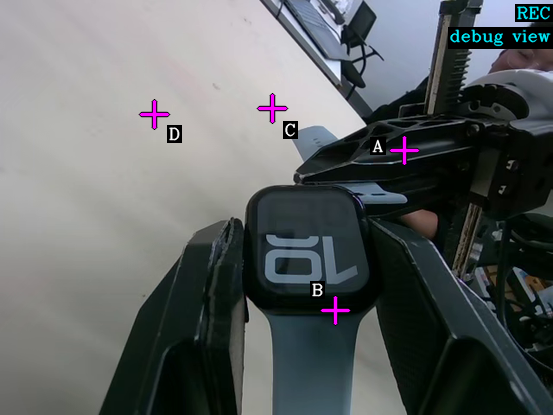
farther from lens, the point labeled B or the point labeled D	point labeled D
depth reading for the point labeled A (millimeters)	115
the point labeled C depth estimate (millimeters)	356
